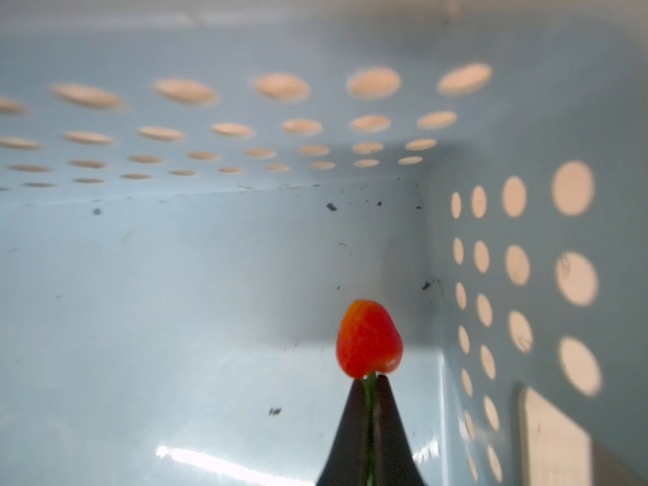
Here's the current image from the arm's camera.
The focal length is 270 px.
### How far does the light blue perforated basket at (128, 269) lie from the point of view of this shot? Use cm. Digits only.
11.1

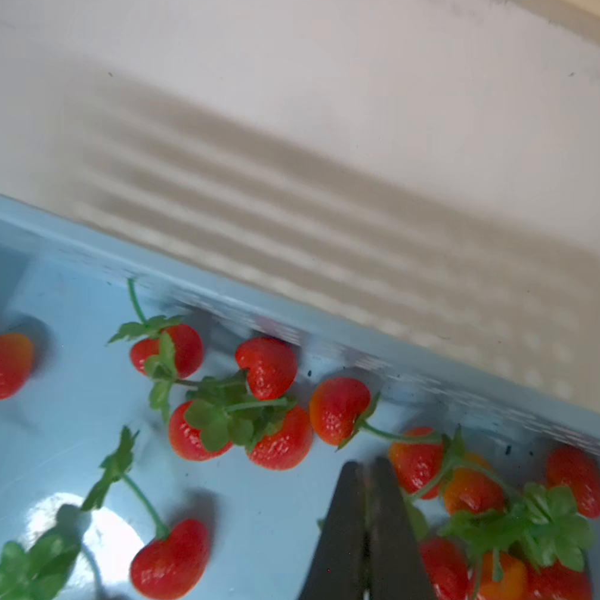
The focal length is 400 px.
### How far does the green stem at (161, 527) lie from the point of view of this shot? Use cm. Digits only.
15.5

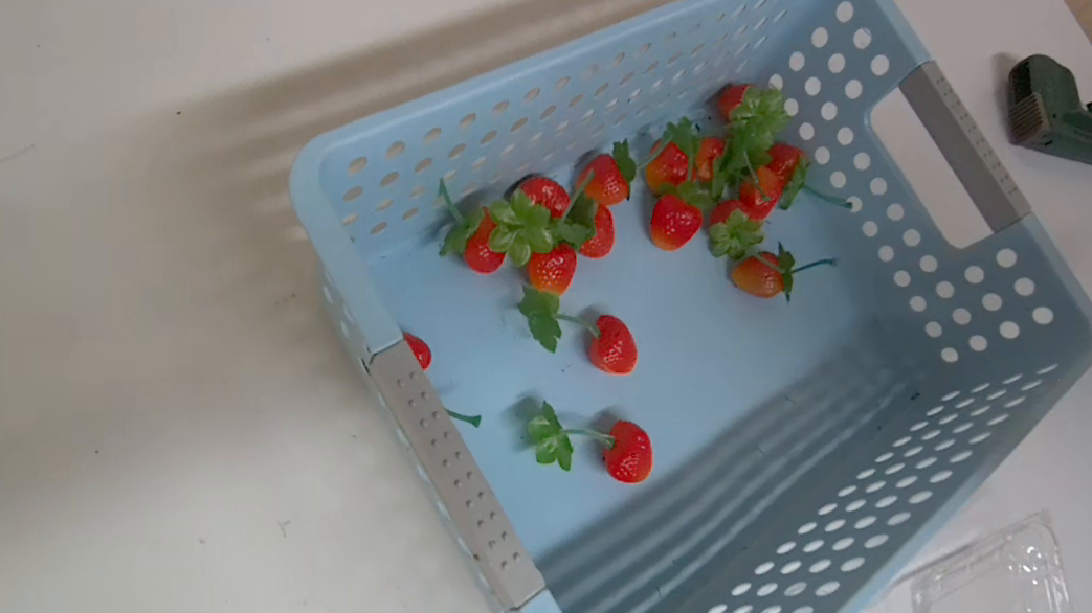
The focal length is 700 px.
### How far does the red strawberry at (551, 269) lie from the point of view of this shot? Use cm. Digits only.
30.5

